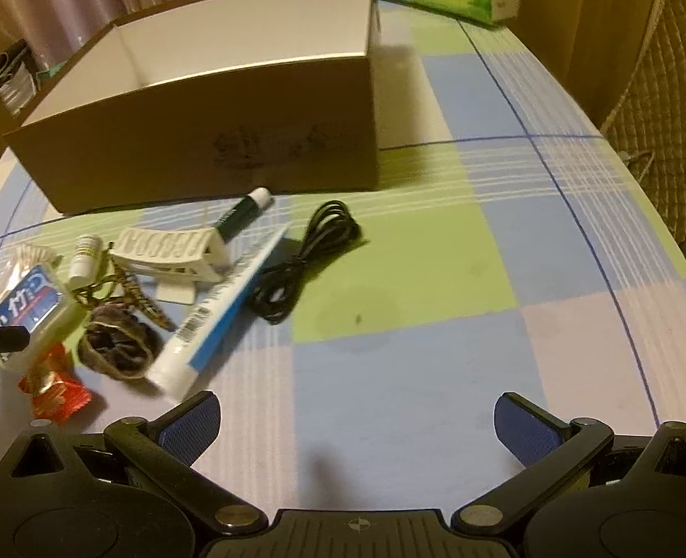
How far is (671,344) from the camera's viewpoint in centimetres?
22.2

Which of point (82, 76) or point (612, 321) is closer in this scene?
point (612, 321)

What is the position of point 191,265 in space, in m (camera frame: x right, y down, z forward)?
(-0.099, -0.010, 0.261)

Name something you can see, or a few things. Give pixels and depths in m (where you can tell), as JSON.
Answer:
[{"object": "dark green tube", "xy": [243, 214], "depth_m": 0.321}, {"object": "black cable", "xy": [303, 256]}, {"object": "brown cardboard box", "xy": [204, 149], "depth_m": 0.300}, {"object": "red wrapper", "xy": [53, 389], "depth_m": 0.227}, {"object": "scrunchie", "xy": [118, 348], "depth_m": 0.228}, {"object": "toothpaste tube", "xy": [215, 323], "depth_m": 0.246}]

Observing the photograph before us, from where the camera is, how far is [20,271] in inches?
11.97

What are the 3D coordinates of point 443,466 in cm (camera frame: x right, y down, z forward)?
(5.5, 10.3, 20.7)

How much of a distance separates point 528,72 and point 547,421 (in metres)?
0.46

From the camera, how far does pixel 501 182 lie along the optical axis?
12.56 inches

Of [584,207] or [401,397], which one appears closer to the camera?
[401,397]

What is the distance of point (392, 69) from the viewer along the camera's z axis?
434mm

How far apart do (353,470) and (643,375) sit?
196 mm

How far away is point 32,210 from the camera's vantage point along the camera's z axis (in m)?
0.39

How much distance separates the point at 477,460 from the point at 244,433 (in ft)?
0.45

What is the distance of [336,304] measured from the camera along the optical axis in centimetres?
27.4

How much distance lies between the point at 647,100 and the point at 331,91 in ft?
2.57

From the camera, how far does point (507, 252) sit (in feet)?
0.92

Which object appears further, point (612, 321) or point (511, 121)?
point (511, 121)

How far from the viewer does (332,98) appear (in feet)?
0.84
